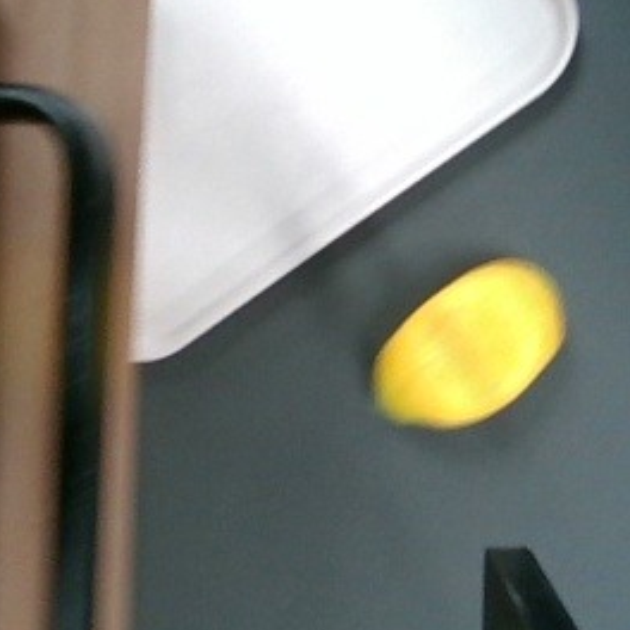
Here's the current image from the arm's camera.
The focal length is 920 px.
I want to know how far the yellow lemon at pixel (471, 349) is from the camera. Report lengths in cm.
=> 37.0 centimeters
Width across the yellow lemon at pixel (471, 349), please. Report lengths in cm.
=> 5.2 centimeters
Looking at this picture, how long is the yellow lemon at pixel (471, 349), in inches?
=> 3.3 inches
